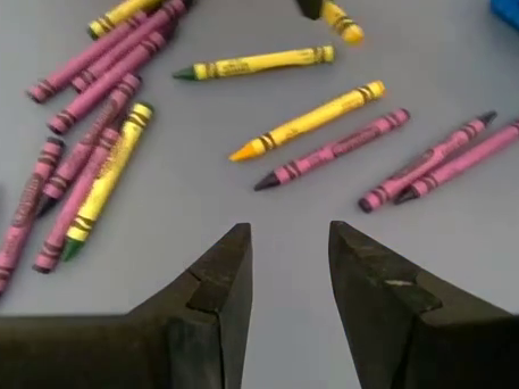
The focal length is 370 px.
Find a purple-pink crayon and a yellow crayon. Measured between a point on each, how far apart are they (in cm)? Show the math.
Purple-pink crayon: pixel (299, 166), depth ≈ 19.2 cm
Yellow crayon: pixel (367, 92), depth ≈ 20.1 cm
Gap in the image plane ≈ 5.6 cm
Depth gap = 20.1 − 19.2 = 0.9 cm
Total distance = √(gap in the image plane² + depth gap²) = √(5.6² + 0.9²) = 5.7 cm
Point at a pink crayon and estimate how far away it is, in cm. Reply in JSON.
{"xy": [381, 195], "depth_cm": 18.9}
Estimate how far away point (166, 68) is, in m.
0.21
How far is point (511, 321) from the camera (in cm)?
4.3
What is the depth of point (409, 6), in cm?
22.2
